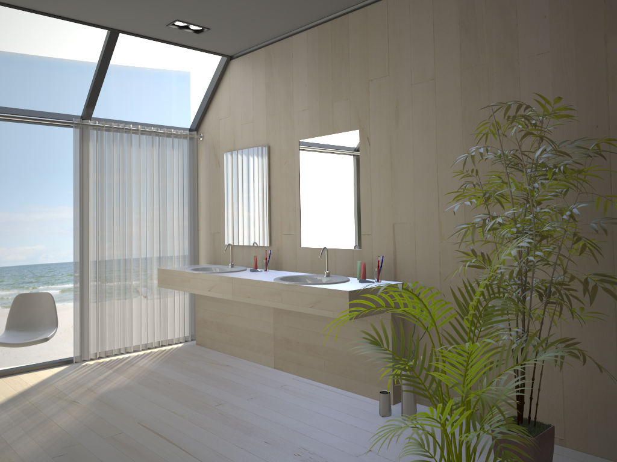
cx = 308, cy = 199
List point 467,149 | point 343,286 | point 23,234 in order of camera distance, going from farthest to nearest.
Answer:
point 23,234, point 343,286, point 467,149

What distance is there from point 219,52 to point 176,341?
110 inches

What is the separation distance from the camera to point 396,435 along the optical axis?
2.96 meters

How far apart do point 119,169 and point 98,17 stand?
1.35m

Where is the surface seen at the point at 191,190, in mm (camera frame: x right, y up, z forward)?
(-1165, 81, 5331)

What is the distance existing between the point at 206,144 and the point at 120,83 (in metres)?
10.6

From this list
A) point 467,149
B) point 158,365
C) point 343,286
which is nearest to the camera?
point 467,149

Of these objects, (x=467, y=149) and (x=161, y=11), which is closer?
(x=467, y=149)

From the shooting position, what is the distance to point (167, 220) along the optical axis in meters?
5.15

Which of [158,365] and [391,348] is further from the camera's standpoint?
[158,365]

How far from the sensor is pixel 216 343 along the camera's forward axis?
4925 mm

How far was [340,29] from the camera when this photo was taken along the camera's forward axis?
3991 mm

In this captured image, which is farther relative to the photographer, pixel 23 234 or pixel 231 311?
pixel 23 234

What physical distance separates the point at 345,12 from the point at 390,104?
85cm

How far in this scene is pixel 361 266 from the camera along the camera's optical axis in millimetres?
3623

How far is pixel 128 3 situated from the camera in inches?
148

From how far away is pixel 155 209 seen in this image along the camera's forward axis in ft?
16.6

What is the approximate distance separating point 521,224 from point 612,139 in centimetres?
52

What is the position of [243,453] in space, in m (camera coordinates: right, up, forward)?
(-0.34, -1.32, 2.76)

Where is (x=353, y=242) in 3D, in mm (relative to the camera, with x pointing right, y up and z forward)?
(327, -314, 3880)

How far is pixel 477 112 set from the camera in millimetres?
3160

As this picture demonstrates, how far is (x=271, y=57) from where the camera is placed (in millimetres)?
4596

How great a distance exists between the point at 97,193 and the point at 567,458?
157 inches
